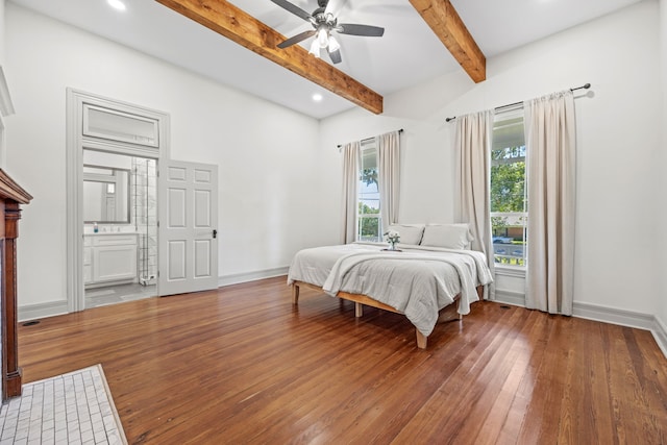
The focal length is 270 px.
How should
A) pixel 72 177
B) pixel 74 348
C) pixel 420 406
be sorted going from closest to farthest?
pixel 420 406
pixel 74 348
pixel 72 177

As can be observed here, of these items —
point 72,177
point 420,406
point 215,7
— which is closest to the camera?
point 420,406

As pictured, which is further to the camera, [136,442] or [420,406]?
[420,406]

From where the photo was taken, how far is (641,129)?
2924 millimetres

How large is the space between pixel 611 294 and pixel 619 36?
289 cm

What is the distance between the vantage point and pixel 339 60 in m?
3.34

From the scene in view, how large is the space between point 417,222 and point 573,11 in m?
3.15

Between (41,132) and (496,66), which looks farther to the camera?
(496,66)

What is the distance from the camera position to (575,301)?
3252 mm

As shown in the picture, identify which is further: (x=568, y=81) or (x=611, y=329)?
(x=568, y=81)

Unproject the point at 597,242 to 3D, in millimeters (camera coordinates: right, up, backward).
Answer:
(3058, -229, -3150)

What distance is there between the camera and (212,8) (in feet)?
9.23

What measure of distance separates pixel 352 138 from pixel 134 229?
4.71 meters

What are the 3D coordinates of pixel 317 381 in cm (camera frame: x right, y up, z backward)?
(-11, -112, -192)

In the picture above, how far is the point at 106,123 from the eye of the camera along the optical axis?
365 centimetres

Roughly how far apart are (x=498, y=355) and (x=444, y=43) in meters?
3.34

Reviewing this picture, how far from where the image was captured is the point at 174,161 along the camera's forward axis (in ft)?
13.7

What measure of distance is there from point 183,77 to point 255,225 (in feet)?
8.87

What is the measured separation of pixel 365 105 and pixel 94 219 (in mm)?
5394

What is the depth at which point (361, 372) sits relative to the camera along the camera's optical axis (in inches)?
80.1

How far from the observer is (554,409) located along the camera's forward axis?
5.38 feet

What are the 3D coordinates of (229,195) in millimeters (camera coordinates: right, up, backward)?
(-1871, 489, -4910)

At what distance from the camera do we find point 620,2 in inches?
116
